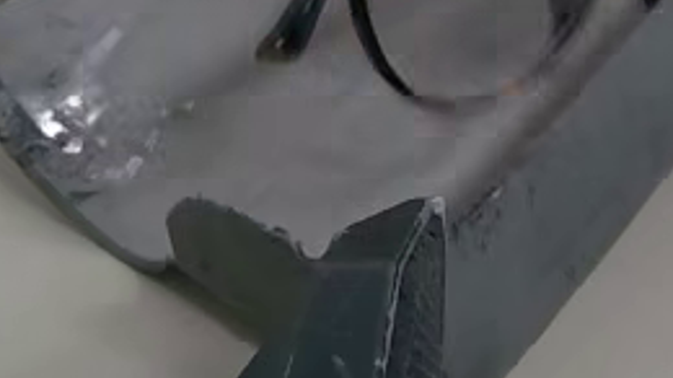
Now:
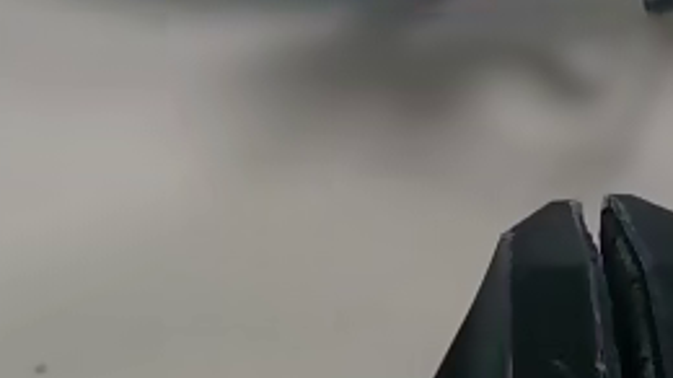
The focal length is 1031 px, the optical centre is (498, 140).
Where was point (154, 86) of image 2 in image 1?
out of view
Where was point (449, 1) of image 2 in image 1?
out of view
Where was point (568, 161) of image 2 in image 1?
out of view
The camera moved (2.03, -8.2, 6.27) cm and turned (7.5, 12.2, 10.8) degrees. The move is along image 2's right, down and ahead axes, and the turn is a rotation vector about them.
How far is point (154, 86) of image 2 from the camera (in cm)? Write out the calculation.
Same point in image 1: out of view, so can't triangulate
Depth ~ 30.0 cm
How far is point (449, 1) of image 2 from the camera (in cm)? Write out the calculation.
Same point in image 1: out of view, so can't triangulate
Depth ~ 34.1 cm
